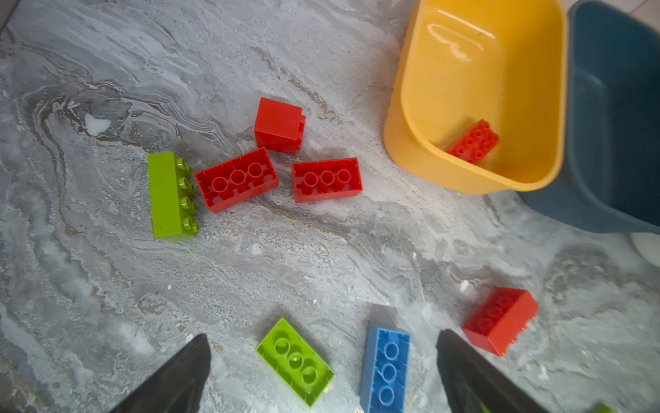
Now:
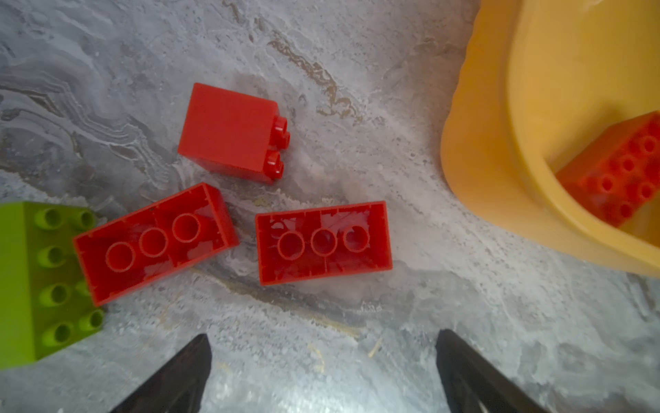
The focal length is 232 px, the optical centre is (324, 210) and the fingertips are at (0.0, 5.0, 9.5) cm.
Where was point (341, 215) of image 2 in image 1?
[335, 164]
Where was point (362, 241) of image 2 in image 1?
[346, 177]
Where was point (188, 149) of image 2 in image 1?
[258, 128]
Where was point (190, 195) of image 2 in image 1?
[257, 153]
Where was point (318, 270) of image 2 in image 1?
[325, 192]
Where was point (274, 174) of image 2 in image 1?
[298, 146]
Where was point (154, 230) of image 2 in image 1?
[238, 171]
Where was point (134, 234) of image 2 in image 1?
[227, 173]
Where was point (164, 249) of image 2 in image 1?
[244, 180]
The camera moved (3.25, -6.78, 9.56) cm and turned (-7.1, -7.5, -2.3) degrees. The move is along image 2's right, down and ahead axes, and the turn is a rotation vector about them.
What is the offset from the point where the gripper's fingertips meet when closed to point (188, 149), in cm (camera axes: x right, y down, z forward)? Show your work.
Match in image 1: (258, 128)
Lens distortion: small
Without the rotation = (258, 128) rotated by (7.1, 7.5, 2.3) degrees = (291, 95)
Shift in x = 291 - 188 = 103 px
Pixels from centre = 291 - 324 = -33 px
Depth = (focal length * move right - pixels from centre * move ahead) / shift = (232 * 3.25 - (-33) * 9.56) / 103 = (754 - (-315.48)) / 103 = 1069.48 / 103 = 10.4 cm
Right of the camera = (x - centre x) * depth / focal length = (188 - 324) * 10.4 / 232 = -6.1 cm
Down from the camera = (y - centre y) * depth / focal length = (149 - 210) * 10.4 / 232 = -2.7 cm
From the fingertips = (right, down, depth) - fingertips = (-6.1, -2.7, 10.4) - (0.0, 5.0, 9.5) = (-6.1, -7.7, 0.9) cm
Between the fingers? no
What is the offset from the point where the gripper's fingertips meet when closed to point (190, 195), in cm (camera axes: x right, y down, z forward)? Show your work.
Match in image 1: (257, 153)
Lens distortion: small
Without the rotation = (257, 153) rotated by (7.1, 7.5, 2.3) degrees = (290, 121)
Shift in x = 290 - 190 = 100 px
Pixels from centre = 290 - 324 = -34 px
Depth = (focal length * move right - pixels from centre * move ahead) / shift = (232 * 3.25 - (-34) * 9.56) / 100 = (754 - (-325.04)) / 100 = 1079.04 / 100 = 10.8 cm
Right of the camera = (x - centre x) * depth / focal length = (190 - 324) * 10.8 / 232 = -6.2 cm
Down from the camera = (y - centre y) * depth / focal length = (195 - 210) * 10.8 / 232 = -0.7 cm
From the fingertips = (right, down, depth) - fingertips = (-6.2, -0.7, 10.8) - (0.0, 5.0, 9.5) = (-6.2, -5.7, 1.3) cm
Between the fingers? no
